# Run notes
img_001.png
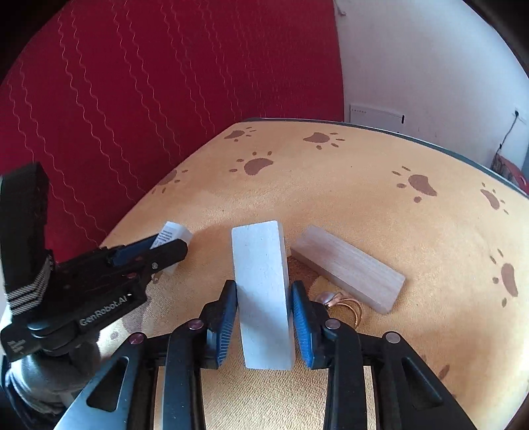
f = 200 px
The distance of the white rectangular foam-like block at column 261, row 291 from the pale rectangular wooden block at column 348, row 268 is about 67 mm.
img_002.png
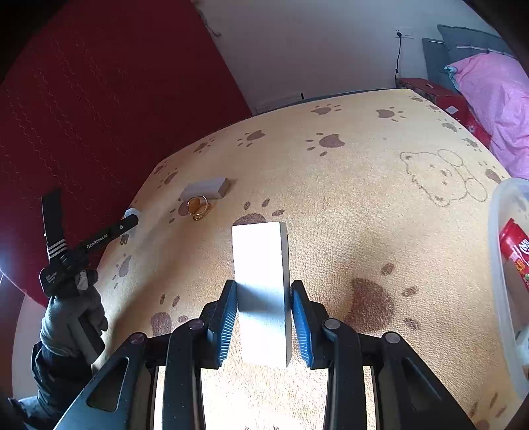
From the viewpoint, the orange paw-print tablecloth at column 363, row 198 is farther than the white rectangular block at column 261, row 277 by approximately 81 mm.
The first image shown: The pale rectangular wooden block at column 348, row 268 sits 136 mm from the camera.
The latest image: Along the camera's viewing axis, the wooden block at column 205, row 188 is 291 mm out.
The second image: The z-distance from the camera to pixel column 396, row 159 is 202 mm.
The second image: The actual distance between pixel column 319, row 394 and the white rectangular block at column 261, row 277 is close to 97 mm.
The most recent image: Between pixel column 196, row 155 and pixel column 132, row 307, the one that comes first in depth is pixel column 132, row 307.
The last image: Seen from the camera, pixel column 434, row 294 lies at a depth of 111 mm.
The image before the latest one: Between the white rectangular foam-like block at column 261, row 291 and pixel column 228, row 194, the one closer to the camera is the white rectangular foam-like block at column 261, row 291.
